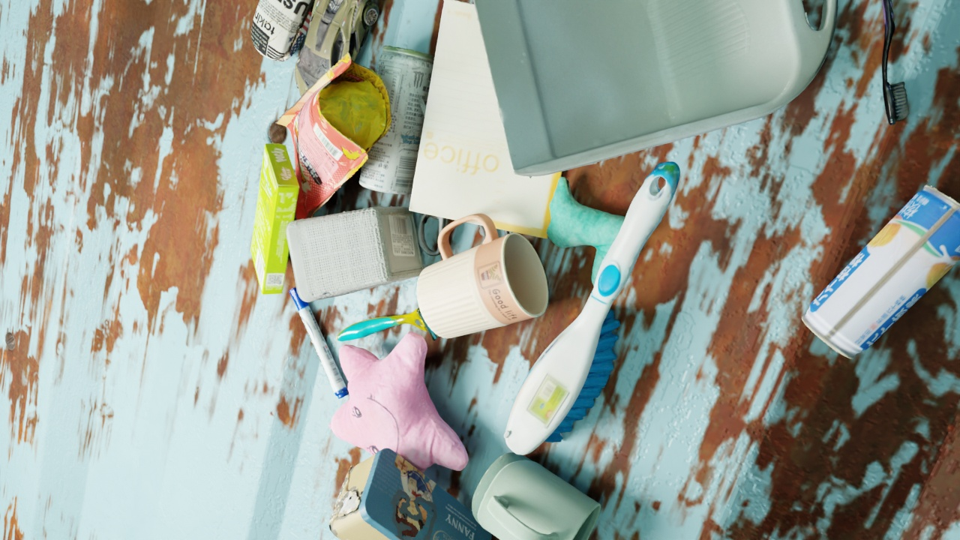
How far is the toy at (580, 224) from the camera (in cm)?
65.1
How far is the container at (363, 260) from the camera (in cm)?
74.7
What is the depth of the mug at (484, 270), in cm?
68.0
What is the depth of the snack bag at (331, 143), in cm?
73.5
